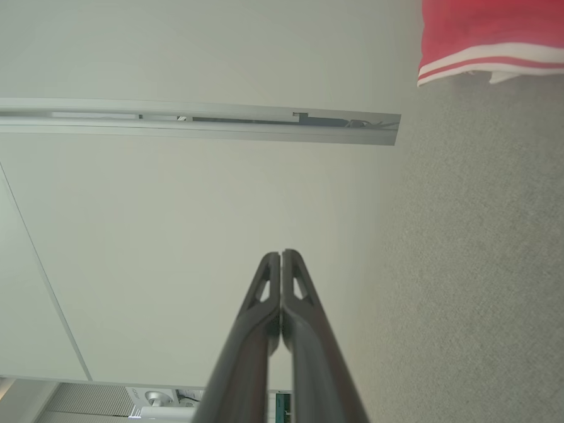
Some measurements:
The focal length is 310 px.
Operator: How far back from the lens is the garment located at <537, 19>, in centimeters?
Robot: 14.8 centimeters or so.
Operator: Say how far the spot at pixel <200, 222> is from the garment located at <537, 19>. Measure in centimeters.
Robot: Estimated: 81.2 centimeters.
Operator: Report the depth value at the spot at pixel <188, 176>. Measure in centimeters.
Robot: Somewhere near 81.1 centimeters.
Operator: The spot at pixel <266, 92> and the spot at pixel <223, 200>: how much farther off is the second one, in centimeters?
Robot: Something like 12.2 centimeters.
